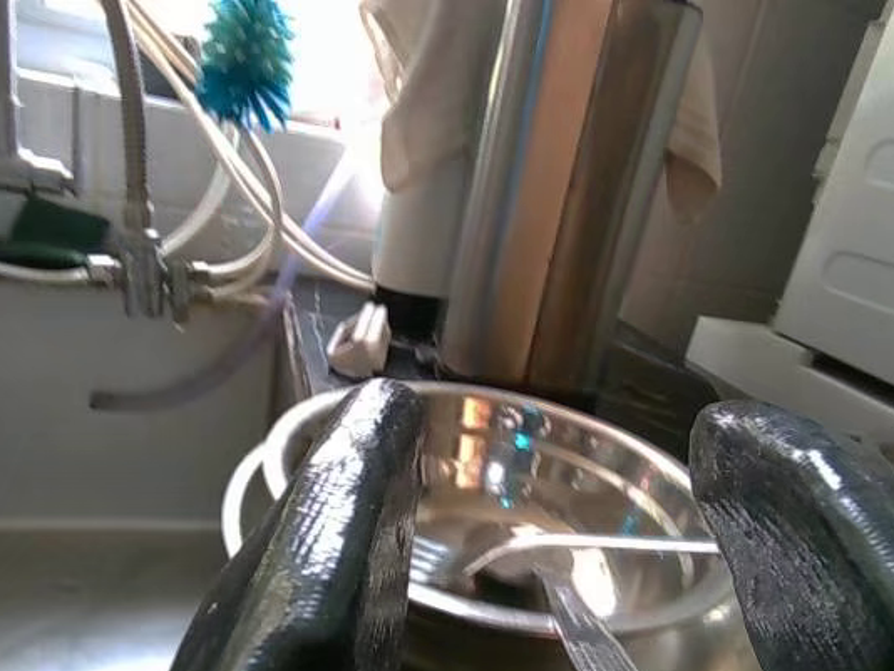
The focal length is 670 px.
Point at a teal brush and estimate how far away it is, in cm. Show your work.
Pixel: (245, 84)
Edge pixels: (203, 61), (290, 66)
Size in the image = sqrt((290 - 203)^2 + (66 - 61)^2) = 87 px
Real size: about 5.1 cm
Depth = focal length * real size / size in the image = 670 * 5.1 / 87 = 39.3 cm
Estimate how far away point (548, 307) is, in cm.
41.7
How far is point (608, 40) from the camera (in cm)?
36.9
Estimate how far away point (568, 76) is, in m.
0.374
